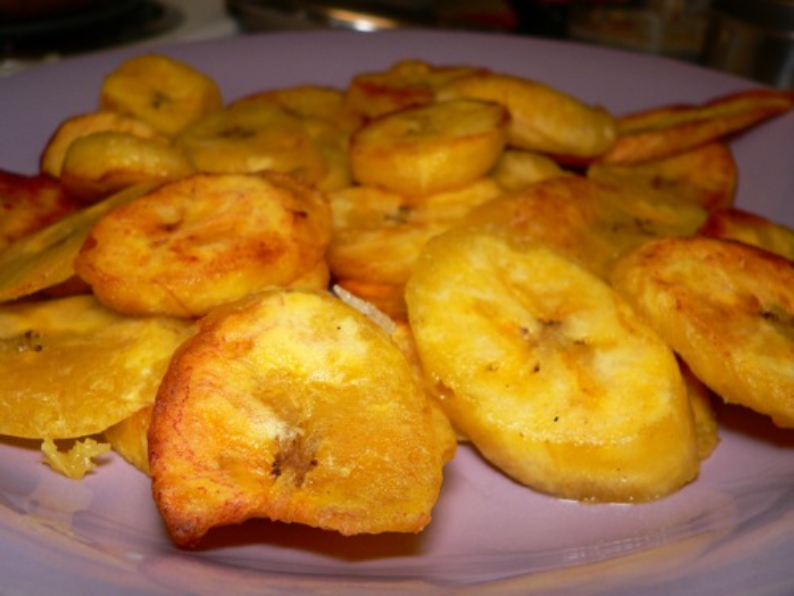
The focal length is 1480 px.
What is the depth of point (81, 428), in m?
0.219
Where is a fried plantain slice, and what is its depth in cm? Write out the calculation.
Position in the image: (292, 423)
Endpoints: (156, 410), (445, 439)
Size in pixels = sqrt((445 - 156)**2 + (439 - 410)**2) = 290 px
Real size ~ 4.1 cm
Distance = focal length * real size / size in pixels = 1480 * 4.1 / 290 = 20.9 cm
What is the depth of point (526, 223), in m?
0.260
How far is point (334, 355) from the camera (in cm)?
21.7
